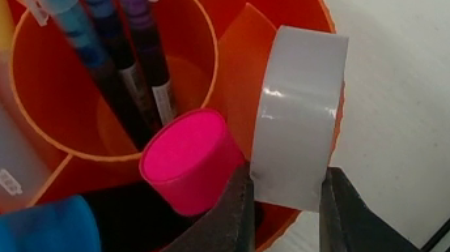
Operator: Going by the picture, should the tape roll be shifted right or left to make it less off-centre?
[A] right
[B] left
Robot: B
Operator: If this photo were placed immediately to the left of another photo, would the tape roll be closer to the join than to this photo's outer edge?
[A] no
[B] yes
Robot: B
